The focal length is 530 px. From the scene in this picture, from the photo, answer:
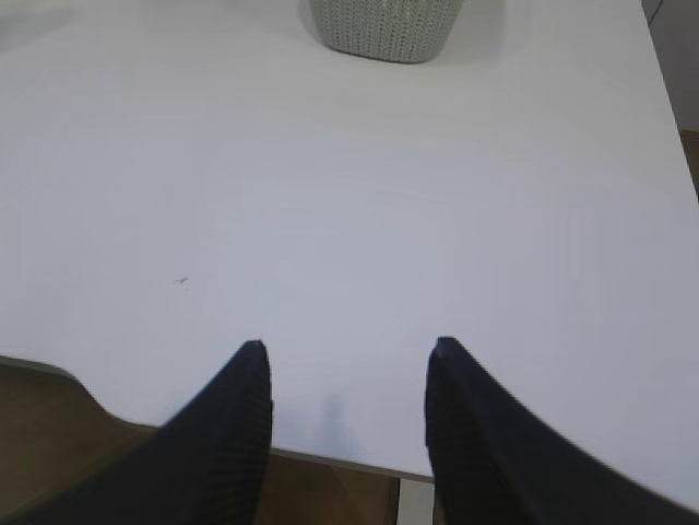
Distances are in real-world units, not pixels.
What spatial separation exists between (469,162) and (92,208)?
0.301 m

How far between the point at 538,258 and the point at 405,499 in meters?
0.196

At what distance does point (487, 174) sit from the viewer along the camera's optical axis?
44.9cm

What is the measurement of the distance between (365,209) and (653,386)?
231mm

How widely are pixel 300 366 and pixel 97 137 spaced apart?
264mm

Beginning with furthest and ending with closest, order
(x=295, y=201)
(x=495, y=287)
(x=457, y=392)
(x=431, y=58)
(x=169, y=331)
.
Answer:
(x=431, y=58), (x=295, y=201), (x=495, y=287), (x=169, y=331), (x=457, y=392)

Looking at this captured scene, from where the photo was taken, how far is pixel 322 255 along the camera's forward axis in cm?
39.4

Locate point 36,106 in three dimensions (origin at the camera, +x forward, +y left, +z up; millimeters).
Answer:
(462, 269, 115)

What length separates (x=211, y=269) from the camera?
38.1 centimetres

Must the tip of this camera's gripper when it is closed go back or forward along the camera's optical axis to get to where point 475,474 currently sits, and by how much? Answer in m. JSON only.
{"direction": "back", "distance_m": 0.038}

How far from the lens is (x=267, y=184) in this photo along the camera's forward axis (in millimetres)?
429

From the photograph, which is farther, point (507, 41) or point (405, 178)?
point (507, 41)

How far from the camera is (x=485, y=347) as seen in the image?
360 millimetres

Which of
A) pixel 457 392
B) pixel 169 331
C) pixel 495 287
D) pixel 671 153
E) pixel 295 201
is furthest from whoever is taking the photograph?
pixel 671 153

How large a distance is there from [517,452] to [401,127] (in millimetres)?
421

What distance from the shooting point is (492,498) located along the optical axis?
7.4 cm

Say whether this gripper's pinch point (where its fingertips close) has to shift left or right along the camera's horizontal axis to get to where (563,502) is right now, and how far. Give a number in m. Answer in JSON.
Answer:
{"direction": "right", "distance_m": 0.026}

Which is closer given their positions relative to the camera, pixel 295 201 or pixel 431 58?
pixel 295 201

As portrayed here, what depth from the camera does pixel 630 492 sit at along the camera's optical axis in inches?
2.56

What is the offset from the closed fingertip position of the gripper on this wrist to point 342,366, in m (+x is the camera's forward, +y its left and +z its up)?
(0.225, 0.005, -0.055)

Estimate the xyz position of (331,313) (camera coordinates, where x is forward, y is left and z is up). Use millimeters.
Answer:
(368, 14, -49)

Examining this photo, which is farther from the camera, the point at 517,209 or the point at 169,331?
the point at 517,209

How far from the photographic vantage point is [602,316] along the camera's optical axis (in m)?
0.379

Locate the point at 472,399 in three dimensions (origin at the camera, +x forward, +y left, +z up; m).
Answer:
(0.089, -0.020, -0.026)

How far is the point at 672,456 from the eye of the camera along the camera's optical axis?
32.8 centimetres

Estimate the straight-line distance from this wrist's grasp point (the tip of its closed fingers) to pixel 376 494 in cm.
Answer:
23.2

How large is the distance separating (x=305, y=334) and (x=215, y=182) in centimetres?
15.0
